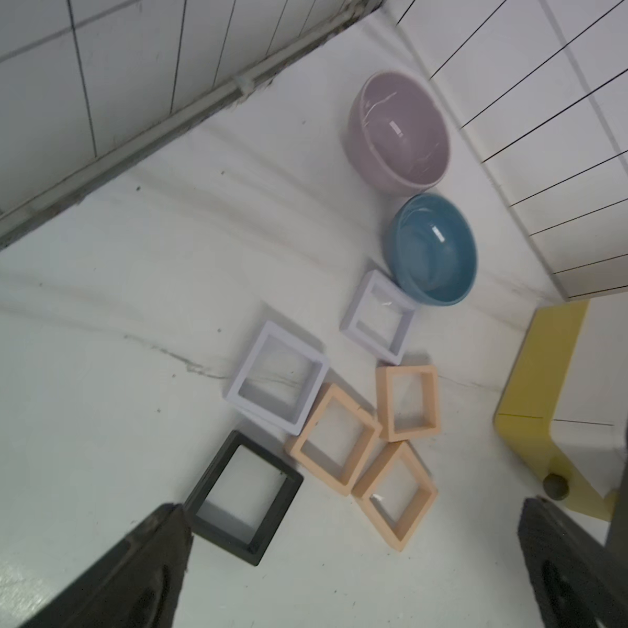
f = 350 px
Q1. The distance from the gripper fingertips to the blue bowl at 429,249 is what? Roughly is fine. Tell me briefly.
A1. Close to 15 inches.

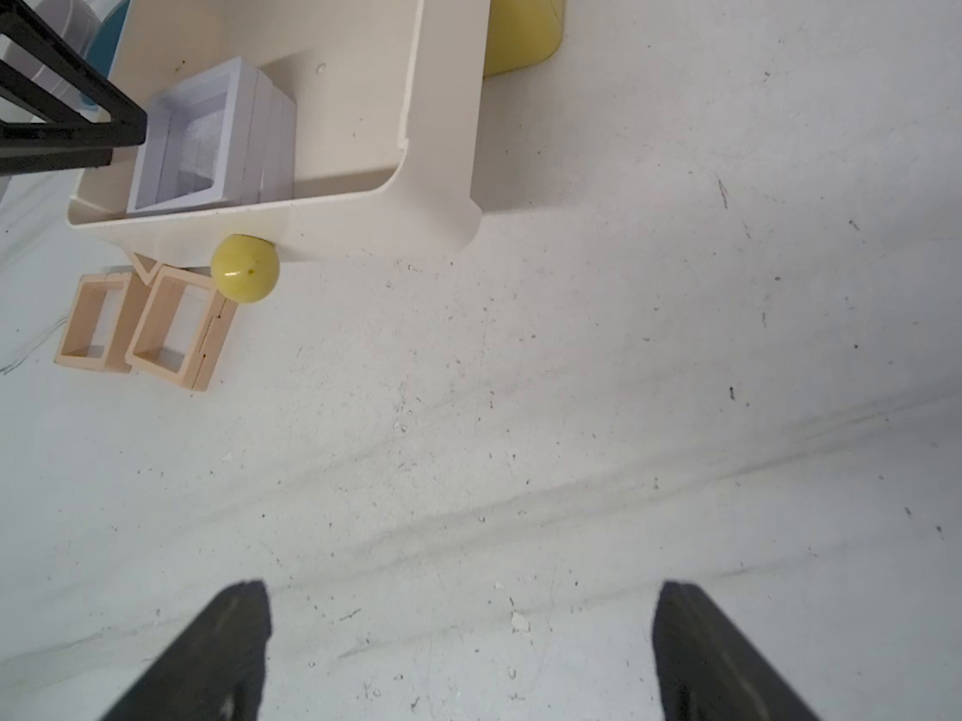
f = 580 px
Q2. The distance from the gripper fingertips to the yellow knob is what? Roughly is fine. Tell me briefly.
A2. Close to 7 inches.

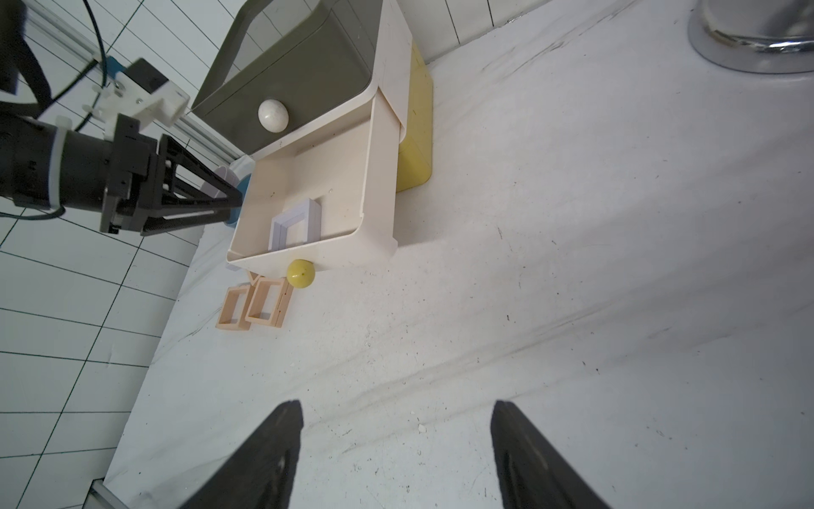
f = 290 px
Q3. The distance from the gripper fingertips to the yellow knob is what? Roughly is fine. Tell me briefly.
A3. Close to 9 inches.

